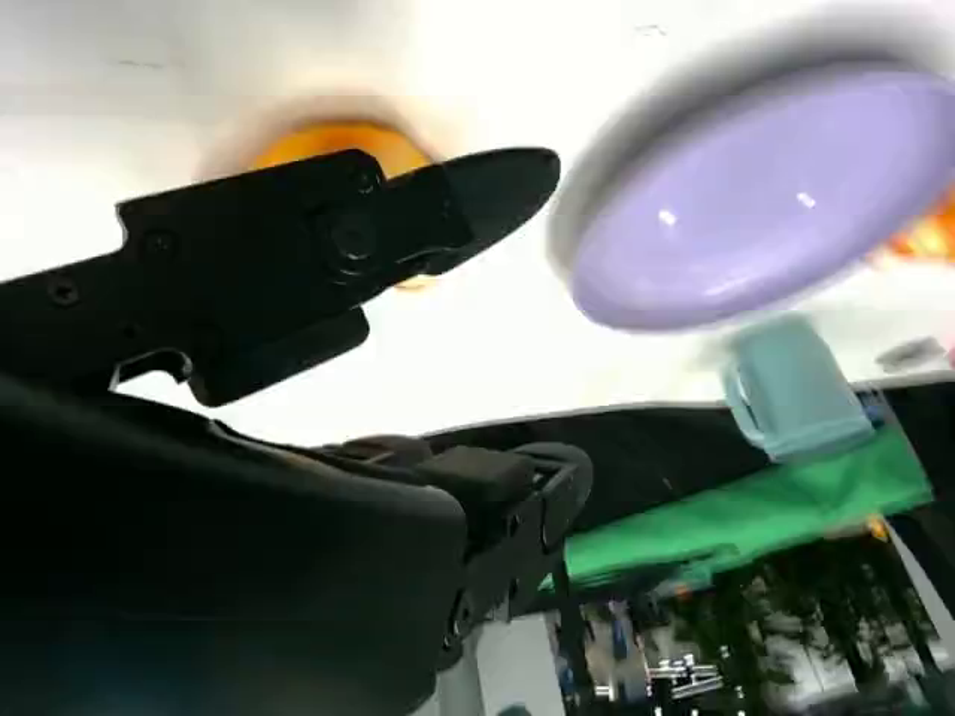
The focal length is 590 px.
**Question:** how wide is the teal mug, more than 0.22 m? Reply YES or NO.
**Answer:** NO

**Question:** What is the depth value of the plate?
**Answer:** 0.315 m

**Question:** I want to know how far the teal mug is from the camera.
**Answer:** 0.449 m

